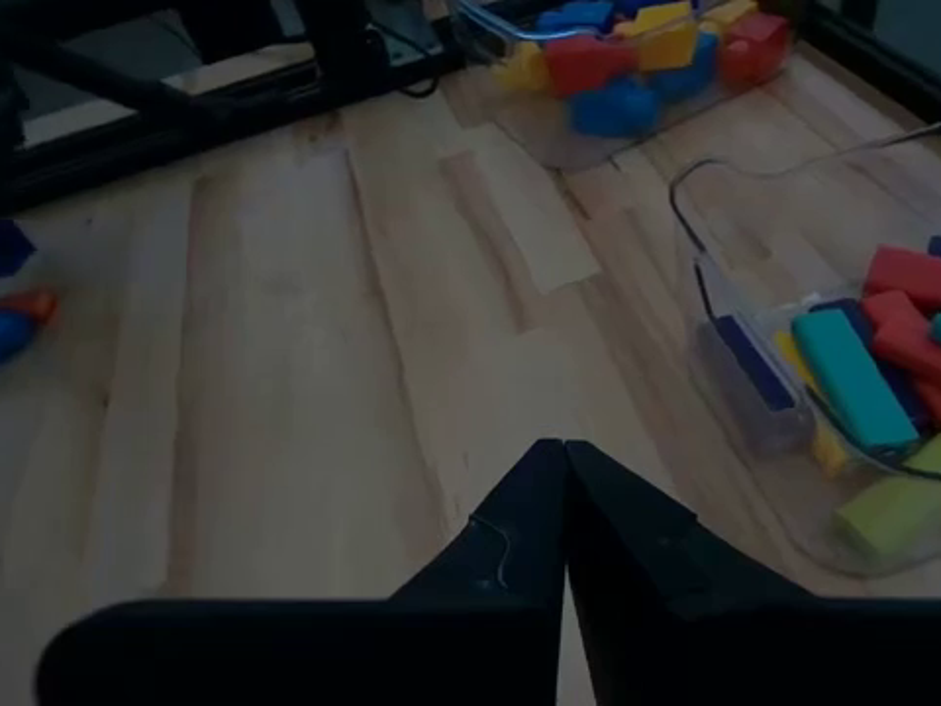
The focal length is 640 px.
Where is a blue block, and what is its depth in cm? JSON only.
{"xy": [614, 110], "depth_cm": 46.9}
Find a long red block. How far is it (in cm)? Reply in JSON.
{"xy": [902, 346], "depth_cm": 28.9}
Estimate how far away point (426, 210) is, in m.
0.467
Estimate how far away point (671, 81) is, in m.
0.476
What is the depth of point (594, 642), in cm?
8.3
